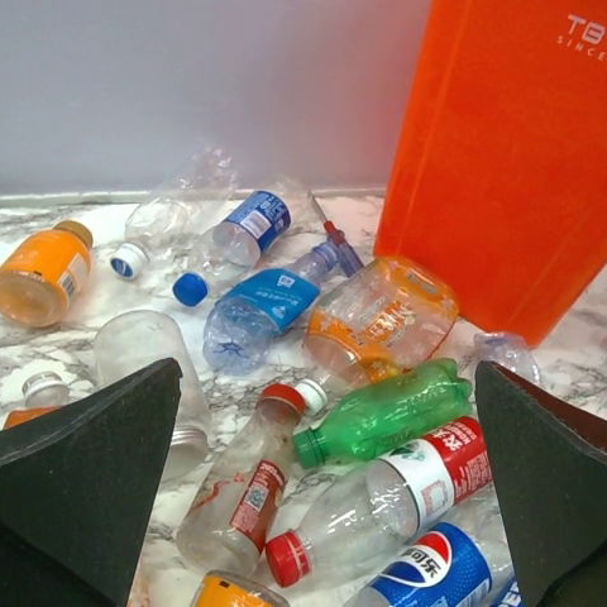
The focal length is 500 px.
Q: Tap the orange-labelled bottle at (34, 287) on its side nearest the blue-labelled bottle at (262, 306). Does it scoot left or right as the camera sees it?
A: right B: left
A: B
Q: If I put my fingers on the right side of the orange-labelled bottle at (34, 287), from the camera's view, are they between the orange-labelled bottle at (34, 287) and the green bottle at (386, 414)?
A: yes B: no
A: A
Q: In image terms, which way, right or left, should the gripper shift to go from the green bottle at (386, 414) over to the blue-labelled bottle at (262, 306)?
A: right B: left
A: B
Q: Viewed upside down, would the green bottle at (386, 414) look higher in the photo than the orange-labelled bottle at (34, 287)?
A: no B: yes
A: B
